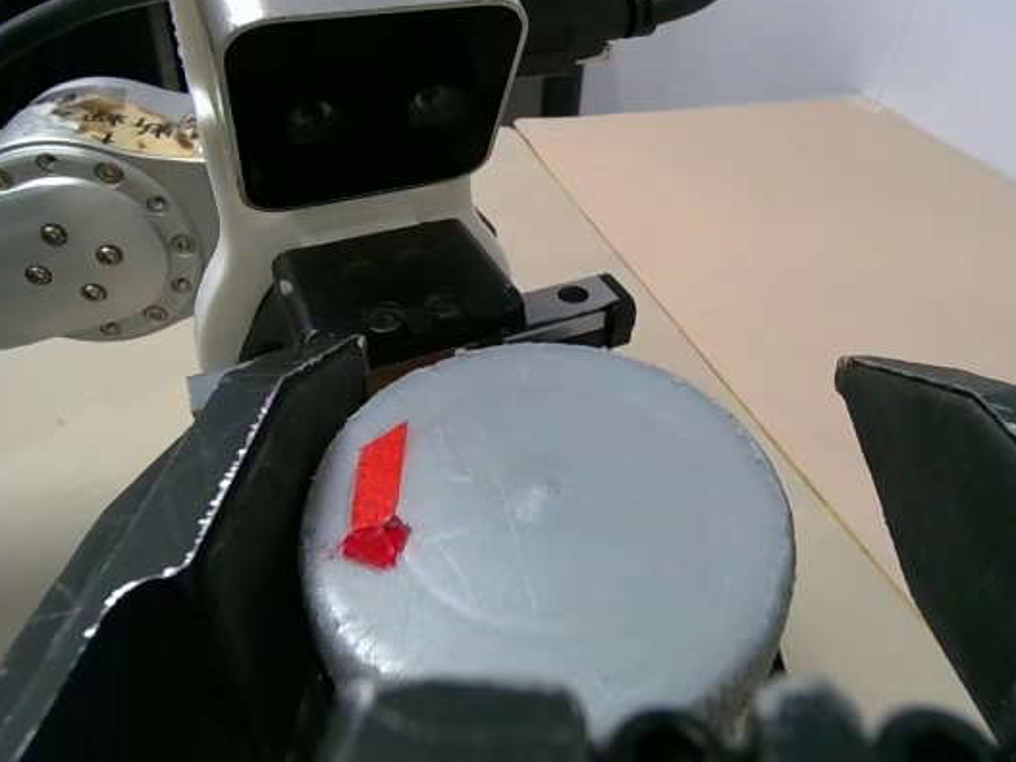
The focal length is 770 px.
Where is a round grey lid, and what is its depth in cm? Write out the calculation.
Pixel: (587, 516)
Edge pixels: (315, 484), (791, 582)
Size in pixels = √((791 − 315)² + (582 − 484)²) = 486 px
Real size ≈ 4.6 cm
Distance from the camera = focal length × real size ÷ size in pixels = 770 × 4.6 ÷ 486 = 7.3 cm
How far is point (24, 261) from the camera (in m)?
0.168
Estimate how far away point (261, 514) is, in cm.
6.5
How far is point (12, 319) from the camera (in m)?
0.177
